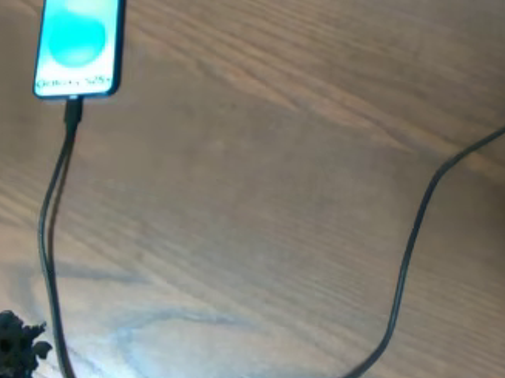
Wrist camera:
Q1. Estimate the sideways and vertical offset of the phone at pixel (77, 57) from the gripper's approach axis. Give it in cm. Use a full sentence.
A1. The sideways and vertical offset from the gripper's axis to the phone at pixel (77, 57) is 16.7cm left and 3.4cm down.

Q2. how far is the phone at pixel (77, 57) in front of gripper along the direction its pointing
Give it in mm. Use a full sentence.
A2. Along the gripper's pointing direction, the phone at pixel (77, 57) lies ahead of the fingertips by 373mm.

